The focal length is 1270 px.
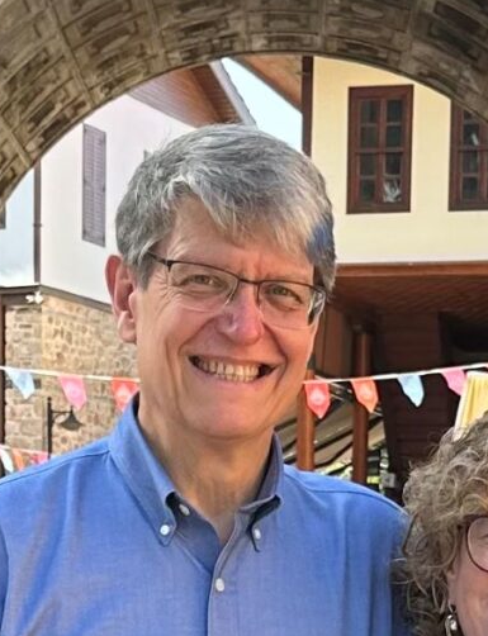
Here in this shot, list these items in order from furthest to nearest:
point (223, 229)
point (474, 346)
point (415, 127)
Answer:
point (474, 346)
point (415, 127)
point (223, 229)

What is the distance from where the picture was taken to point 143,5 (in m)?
6.12

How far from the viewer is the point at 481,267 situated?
14.6 m

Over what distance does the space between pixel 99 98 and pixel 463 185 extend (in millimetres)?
8496

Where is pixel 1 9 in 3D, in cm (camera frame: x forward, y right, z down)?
(532, -99, -127)

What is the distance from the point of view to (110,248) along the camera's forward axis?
1962cm

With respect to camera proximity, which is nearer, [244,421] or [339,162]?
[244,421]

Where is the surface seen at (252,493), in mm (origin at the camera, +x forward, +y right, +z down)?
(2022, 14, 282)

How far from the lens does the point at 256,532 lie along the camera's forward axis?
198 centimetres

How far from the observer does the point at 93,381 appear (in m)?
19.3

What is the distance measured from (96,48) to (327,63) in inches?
368

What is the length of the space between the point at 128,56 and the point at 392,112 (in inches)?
349

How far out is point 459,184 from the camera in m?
14.8

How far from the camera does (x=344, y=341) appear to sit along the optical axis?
16.1 metres

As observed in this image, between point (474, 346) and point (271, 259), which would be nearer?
point (271, 259)

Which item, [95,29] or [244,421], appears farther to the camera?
[95,29]

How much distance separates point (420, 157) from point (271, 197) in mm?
13334

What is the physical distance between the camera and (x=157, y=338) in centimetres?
195

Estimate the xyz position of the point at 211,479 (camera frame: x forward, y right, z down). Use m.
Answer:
(1.98, -0.05, 0.25)

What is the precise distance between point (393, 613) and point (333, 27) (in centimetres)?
494

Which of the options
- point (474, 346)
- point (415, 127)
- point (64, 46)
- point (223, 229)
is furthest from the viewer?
point (474, 346)

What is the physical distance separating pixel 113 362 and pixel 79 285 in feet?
5.05

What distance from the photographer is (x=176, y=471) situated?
78.4 inches
